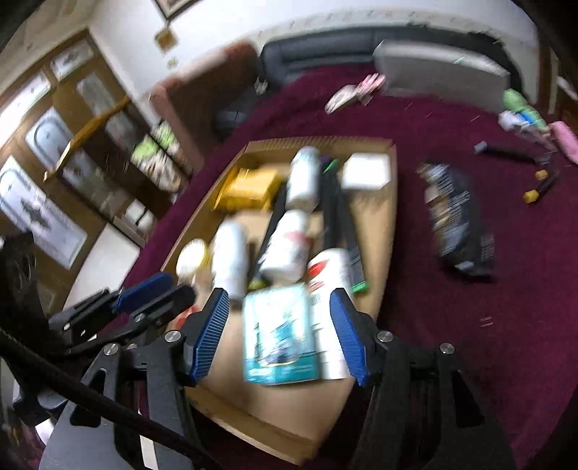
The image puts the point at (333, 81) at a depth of 448 mm.
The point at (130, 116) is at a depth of 621 mm.
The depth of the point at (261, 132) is 376 mm.
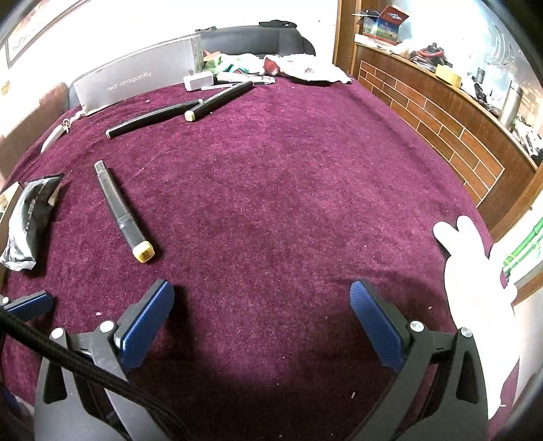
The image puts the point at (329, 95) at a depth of 277 mm.
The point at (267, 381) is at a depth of 82 mm.
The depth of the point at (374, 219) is 138 mm.
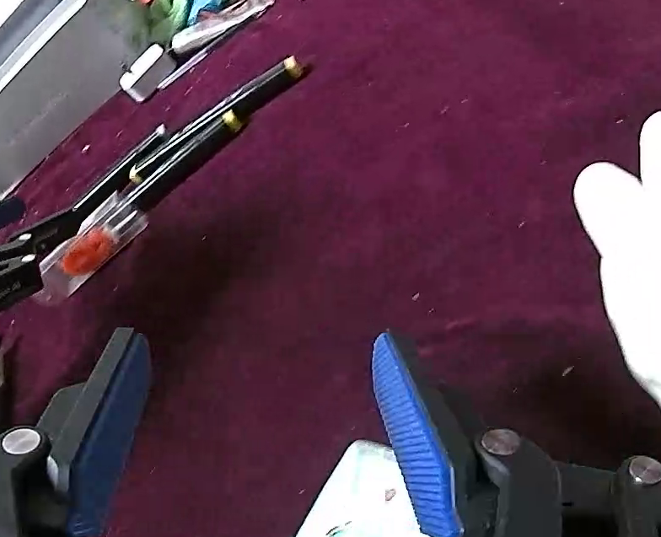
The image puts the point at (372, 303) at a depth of 209 mm.
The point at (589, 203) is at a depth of 167 mm.
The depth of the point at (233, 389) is 223 mm.
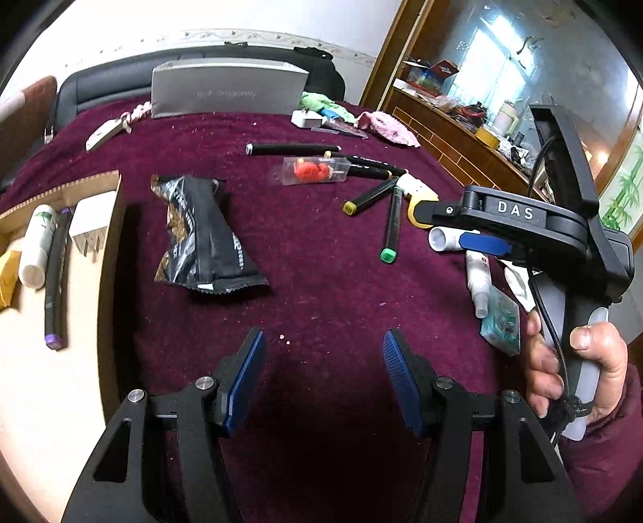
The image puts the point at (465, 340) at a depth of 201 mm.
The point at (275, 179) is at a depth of 266 mm.
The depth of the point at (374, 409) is 143 mm.
